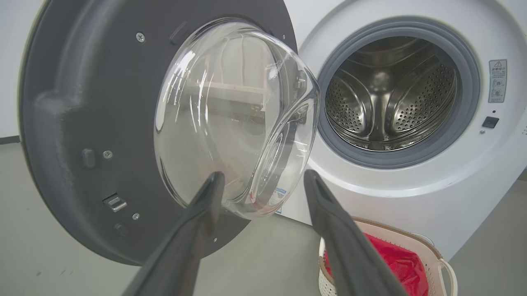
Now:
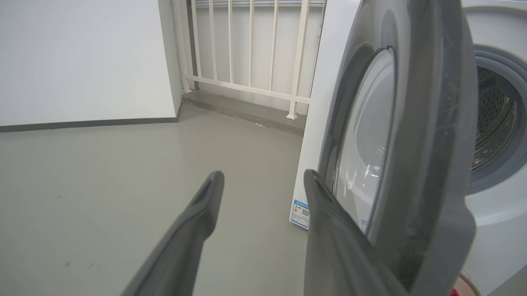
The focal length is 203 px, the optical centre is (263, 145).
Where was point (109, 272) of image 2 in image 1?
[84, 276]
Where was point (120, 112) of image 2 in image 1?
hidden
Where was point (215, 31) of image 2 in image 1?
hidden
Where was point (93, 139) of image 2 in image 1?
hidden
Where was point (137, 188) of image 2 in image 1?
hidden
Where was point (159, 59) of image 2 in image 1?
hidden
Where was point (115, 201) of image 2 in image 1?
hidden
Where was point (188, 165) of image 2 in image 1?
hidden
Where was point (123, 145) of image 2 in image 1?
hidden
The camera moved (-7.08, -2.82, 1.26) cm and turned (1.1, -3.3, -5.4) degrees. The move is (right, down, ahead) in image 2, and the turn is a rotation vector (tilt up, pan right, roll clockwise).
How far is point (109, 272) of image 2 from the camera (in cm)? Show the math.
Match in image 1: (84, 276)
Lens distortion: too large to triangulate
Estimated depth: about 55.6 cm
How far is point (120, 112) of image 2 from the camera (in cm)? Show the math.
Match in image 1: hidden, so can't triangulate
Estimated depth: about 139.0 cm
